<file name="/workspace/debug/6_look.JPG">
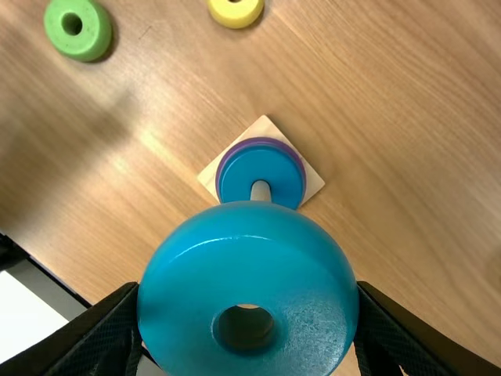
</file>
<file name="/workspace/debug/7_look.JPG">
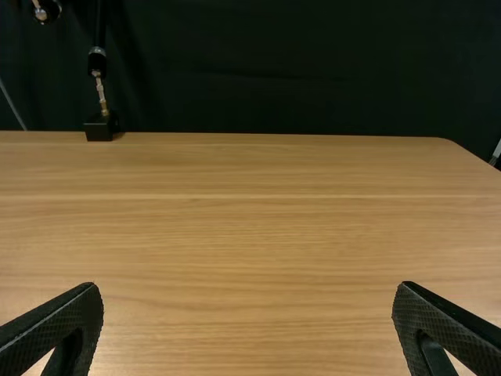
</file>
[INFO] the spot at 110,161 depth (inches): 19.6
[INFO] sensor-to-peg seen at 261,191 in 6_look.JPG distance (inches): 8.3
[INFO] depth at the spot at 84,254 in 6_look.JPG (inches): 12.4
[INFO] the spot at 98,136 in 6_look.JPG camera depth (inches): 11.4
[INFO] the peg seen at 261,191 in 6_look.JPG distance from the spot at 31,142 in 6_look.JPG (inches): 9.4
